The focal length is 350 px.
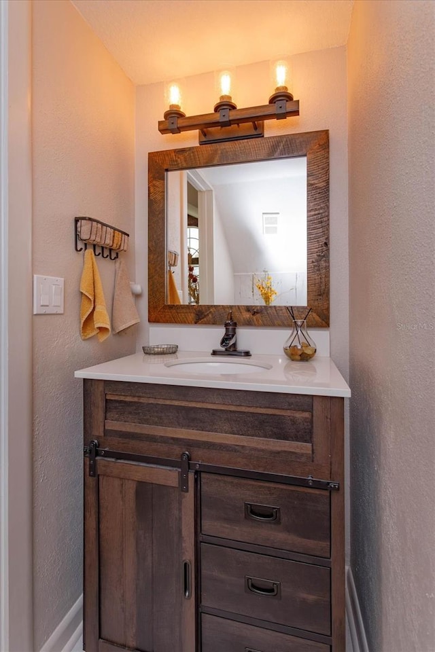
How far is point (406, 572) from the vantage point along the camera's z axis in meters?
0.73

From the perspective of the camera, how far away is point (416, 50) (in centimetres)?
66

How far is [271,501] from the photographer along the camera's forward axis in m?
0.98

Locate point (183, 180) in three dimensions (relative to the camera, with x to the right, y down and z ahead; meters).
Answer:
(-0.16, -0.69, 1.66)

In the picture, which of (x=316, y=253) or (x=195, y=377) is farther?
(x=316, y=253)

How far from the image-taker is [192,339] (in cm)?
167

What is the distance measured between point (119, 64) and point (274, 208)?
0.96m

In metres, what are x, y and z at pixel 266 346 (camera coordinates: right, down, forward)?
(0.22, 0.09, 1.57)

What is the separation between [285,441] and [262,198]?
1.07 m

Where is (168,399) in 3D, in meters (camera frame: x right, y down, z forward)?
(-0.15, 0.23, 1.08)

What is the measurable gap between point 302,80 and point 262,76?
18 cm

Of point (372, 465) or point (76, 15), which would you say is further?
point (76, 15)

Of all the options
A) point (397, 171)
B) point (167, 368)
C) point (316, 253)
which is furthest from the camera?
point (316, 253)

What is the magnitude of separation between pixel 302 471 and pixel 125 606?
28.8 inches

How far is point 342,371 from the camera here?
1.48 m

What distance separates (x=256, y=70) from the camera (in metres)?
1.56

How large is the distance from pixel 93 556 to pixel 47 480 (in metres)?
0.29

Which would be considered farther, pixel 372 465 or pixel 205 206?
pixel 205 206

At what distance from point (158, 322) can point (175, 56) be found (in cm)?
117

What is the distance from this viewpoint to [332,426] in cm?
94

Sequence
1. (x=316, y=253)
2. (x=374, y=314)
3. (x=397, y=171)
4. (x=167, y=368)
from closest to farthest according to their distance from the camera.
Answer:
(x=397, y=171), (x=374, y=314), (x=167, y=368), (x=316, y=253)

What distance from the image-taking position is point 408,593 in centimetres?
71

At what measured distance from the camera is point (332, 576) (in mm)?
927
